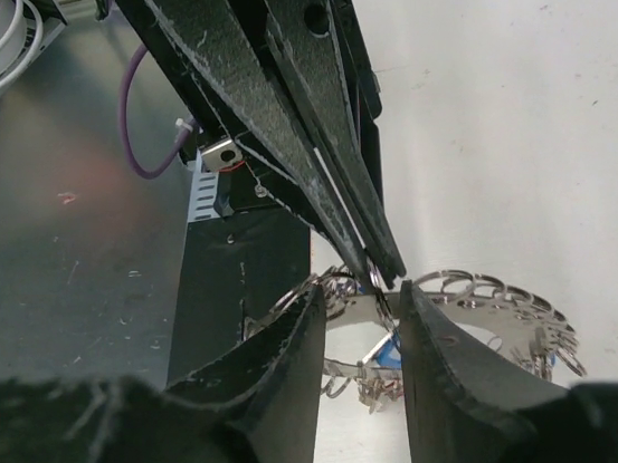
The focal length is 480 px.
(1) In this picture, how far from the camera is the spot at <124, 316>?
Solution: Estimated at 46.8 centimetres.
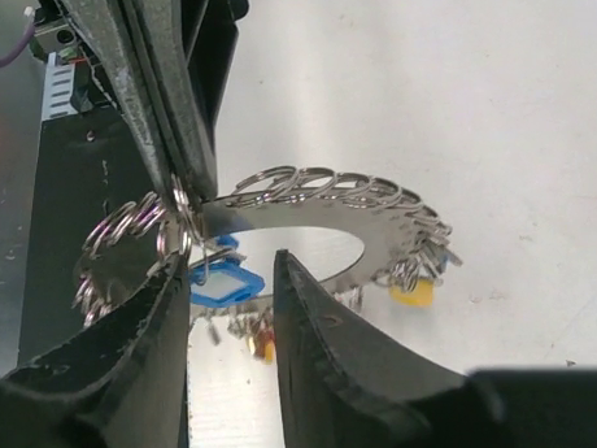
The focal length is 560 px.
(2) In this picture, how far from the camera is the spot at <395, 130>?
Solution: Estimated at 41.1 centimetres.
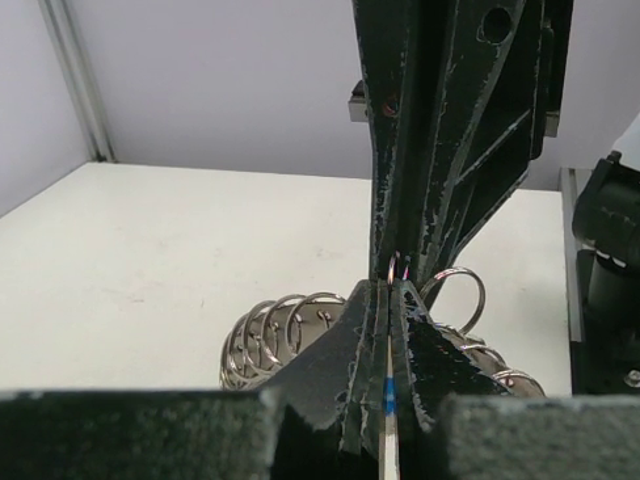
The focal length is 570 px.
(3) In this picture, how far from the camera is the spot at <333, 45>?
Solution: Estimated at 75.9 centimetres.
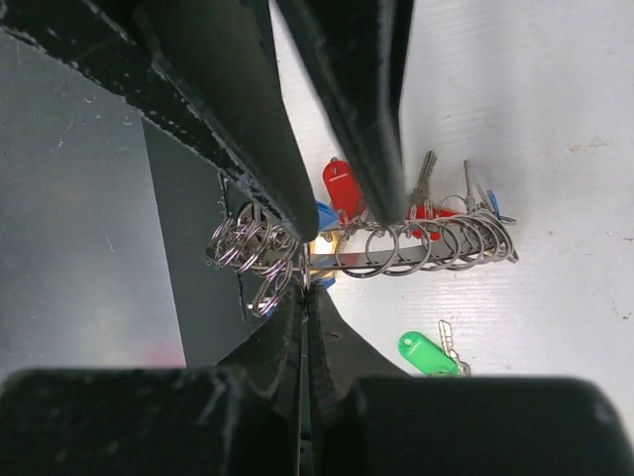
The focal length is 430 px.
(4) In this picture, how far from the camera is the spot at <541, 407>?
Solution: Estimated at 3.2 centimetres.
